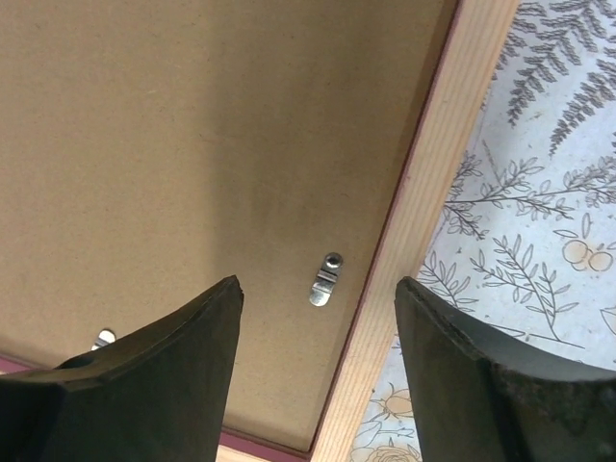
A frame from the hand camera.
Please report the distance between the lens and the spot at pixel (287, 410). Depth: 19.1 cm.
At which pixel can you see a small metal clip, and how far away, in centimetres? (325, 279), 16.7 cm
